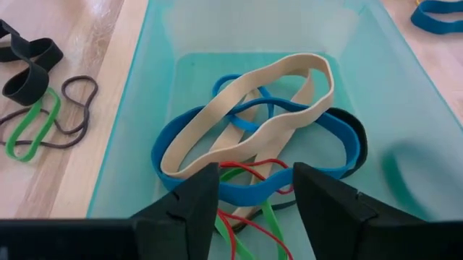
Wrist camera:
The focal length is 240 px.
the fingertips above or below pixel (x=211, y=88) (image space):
below
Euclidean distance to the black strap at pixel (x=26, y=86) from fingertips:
20.6 centimeters
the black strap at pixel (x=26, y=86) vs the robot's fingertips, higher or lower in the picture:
higher
